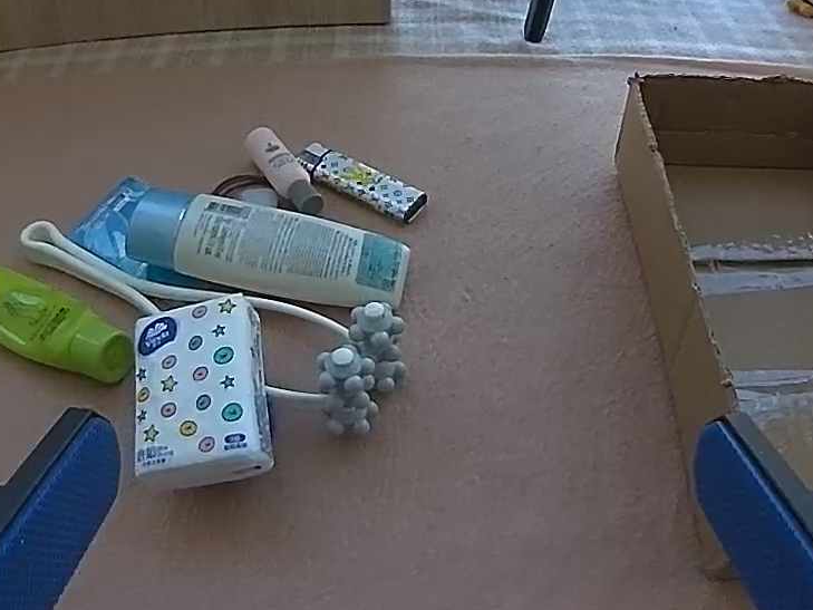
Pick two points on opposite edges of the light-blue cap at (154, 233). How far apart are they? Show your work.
Physical size ≈ 3.9 cm
Edges: (146, 263), (167, 190)
Size in the image = √((167 - 146)² + (263 - 190)²) = 76 px
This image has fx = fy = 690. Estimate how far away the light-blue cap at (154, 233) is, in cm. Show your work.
Distance from the camera = focal length × physical size / size in the image = 690 × 3.9 / 76 = 35.4 cm
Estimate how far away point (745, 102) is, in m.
0.367
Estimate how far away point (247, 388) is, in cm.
25.6
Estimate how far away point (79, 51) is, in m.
0.525
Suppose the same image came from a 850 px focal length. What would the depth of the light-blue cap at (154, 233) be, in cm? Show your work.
Distance from the camera = focal length × physical size / size in the image = 850 × 3.9 / 76 = 43.6 cm
